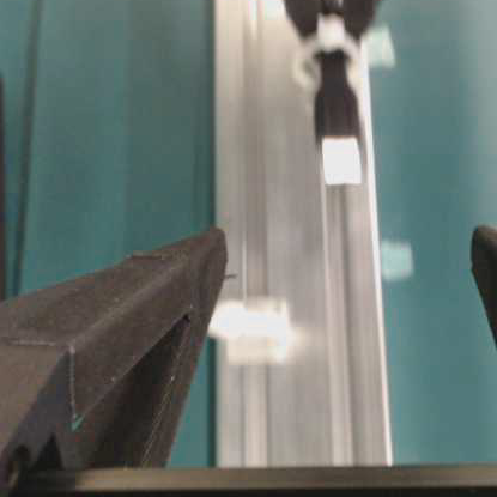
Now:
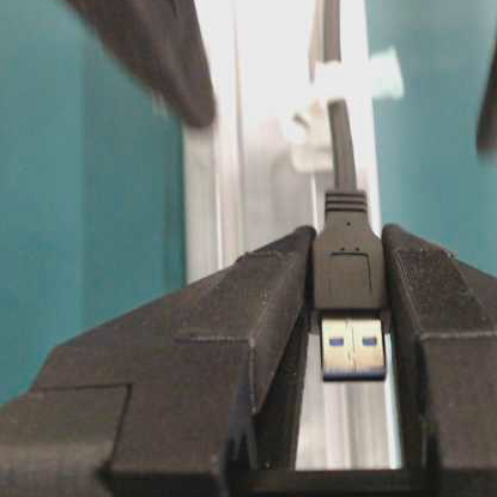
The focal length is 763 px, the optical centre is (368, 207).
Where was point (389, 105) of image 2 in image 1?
[382, 75]
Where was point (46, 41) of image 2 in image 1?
[99, 18]
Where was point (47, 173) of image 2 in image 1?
[97, 123]
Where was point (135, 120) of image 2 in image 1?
[173, 82]
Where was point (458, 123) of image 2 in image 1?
[442, 88]
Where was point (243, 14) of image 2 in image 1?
out of view
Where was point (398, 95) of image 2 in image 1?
[392, 64]
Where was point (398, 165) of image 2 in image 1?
[391, 121]
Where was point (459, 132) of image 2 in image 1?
[443, 94]
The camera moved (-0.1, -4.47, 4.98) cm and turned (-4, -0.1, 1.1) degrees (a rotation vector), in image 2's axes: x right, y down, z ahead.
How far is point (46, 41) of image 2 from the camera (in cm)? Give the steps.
Same point in image 1: (99, 18)
Lens distortion: small
Corrected for the turn = (99, 18) rotated by (4, 0.1, -1.1) degrees = (91, -34)
Shift in y = -34 - 41 = -75 px
Pixels from centre = -34 - 207 = -241 px
Depth = (focal length * move down - pixels from centre * move ahead) / shift = (763 * (-4.47) - (-241) * 4.98) / (-75) = (-3410.61 - (-1200.18)) / (-75) = -2210.43 / (-75) = 29.5 cm
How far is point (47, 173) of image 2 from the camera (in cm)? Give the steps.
Same point in image 1: (97, 123)
Lens distortion: small
Corrected for the turn = (97, 123) rotated by (4, 0.1, -1.1) degrees = (94, 74)
Shift in y = 74 - 173 = -99 px
Pixels from centre = 74 - 207 = -133 px
Depth = (focal length * move down - pixels from centre * move ahead) / shift = (763 * (-4.47) - (-133) * 4.98) / (-99) = (-3410.61 - (-662.34)) / (-99) = -2748.27 / (-99) = 27.8 cm
